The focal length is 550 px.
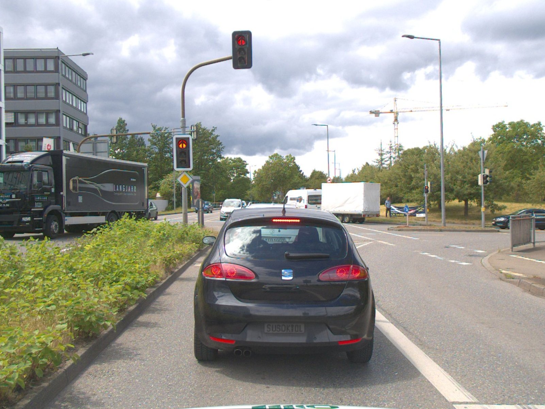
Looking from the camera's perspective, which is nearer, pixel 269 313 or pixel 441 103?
pixel 269 313

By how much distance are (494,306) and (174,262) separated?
5869 mm

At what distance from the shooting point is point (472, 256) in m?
16.1

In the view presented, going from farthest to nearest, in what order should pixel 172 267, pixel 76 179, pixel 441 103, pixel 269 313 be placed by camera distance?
1. pixel 441 103
2. pixel 76 179
3. pixel 172 267
4. pixel 269 313

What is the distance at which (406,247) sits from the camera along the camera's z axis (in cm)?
1931

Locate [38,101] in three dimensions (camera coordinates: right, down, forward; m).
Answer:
(-30.60, -12.85, 71.50)

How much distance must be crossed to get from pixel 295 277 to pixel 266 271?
263 mm

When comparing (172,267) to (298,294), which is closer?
(298,294)

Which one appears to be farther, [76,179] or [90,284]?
[76,179]

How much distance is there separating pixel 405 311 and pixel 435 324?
90 cm

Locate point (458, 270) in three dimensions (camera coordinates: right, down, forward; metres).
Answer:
(4.32, 1.47, 12.84)

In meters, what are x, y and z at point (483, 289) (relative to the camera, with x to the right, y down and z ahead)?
(3.86, 1.48, 10.12)

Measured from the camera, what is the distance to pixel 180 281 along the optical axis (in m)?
10.5

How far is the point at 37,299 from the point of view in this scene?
5.82 metres

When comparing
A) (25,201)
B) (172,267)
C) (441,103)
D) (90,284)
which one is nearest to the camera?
(90,284)

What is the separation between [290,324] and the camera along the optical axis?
4.72 meters

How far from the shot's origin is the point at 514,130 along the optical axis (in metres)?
63.2

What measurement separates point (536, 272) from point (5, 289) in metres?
10.5

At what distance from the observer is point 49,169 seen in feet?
73.4

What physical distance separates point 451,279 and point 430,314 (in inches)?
139

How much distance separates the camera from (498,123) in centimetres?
6628

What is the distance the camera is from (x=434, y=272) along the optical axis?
1242 centimetres

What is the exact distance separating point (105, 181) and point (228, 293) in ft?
72.8
